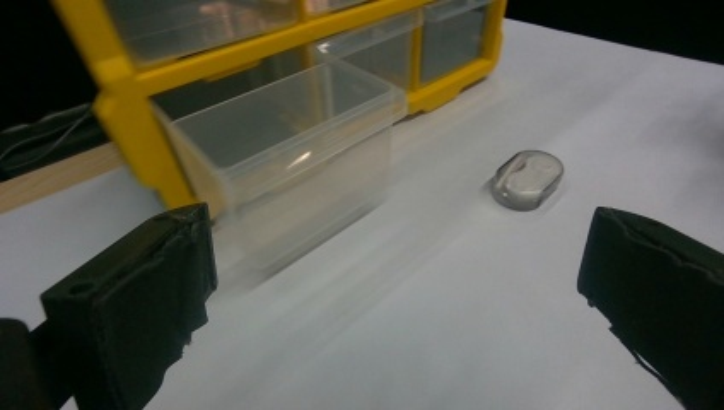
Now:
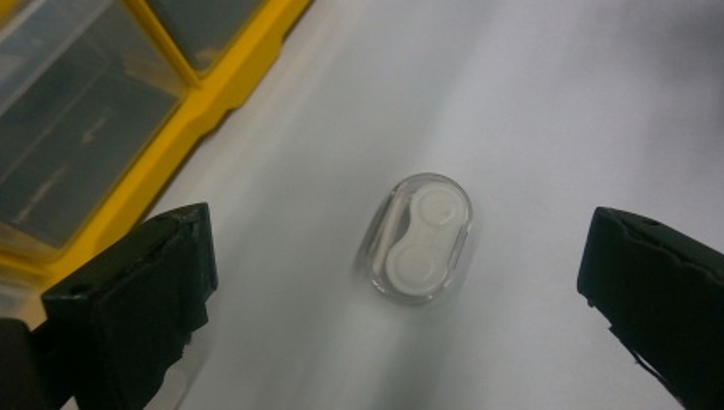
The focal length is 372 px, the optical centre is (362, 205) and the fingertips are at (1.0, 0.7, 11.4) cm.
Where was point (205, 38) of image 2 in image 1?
[432, 68]
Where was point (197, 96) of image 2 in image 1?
[411, 94]
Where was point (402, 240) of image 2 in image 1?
[518, 172]
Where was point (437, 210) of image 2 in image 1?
[543, 165]
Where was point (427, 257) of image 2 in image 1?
[532, 181]
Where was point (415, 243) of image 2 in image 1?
[527, 174]
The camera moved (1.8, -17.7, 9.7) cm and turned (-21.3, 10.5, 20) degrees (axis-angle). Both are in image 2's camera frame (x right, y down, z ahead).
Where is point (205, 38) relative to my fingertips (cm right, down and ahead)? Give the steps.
In image 1: (432, 68)
Lens distortion: small
Corrected for the turn = (432, 68) rotated by (21.3, -10.5, -20) degrees = (281, -128)
Shift in y = -128 - 38 = -166 px
Pixels from centre = -128 - 205 = -333 px
Depth = (focal length * move down - pixels from centre * move ahead) / shift = (372 * (-17.7) - (-333) * 9.7) / (-166) = (-6584.4 - (-3230.1)) / (-166) = -3354.3 / (-166) = 20.2 cm
Right of the camera ~ -8.6 cm
Down from the camera ~ -9.2 cm
Offset = (right, down, depth) - fingertips = (-8.6, -9.2, 20.2) - (1.0, 0.7, 11.4) = (-9.6, -9.9, 8.8) cm
Between the fingers? no
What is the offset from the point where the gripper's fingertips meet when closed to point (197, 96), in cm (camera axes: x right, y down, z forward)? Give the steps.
In image 1: (411, 94)
Lens distortion: small
Corrected for the turn = (411, 94) rotated by (21.3, -10.5, -20) degrees = (268, -83)
Shift in y = -83 - 96 = -179 px
Pixels from centre = -83 - 205 = -288 px
Depth = (focal length * move down - pixels from centre * move ahead) / shift = (372 * (-17.7) - (-288) * 9.7) / (-179) = (-6584.4 - (-2793.6)) / (-179) = -3790.8 / (-179) = 21.2 cm
Right of the camera = (x - centre x) * depth / focal length = (197 - 362) * 21.2 / 372 = -9.4 cm
Down from the camera = (y - centre y) * depth / focal length = (96 - 205) * 21.2 / 372 = -6.2 cm
Offset = (right, down, depth) - fingertips = (-9.4, -6.2, 21.2) - (1.0, 0.7, 11.4) = (-10.4, -6.9, 9.8) cm
Between the fingers? no
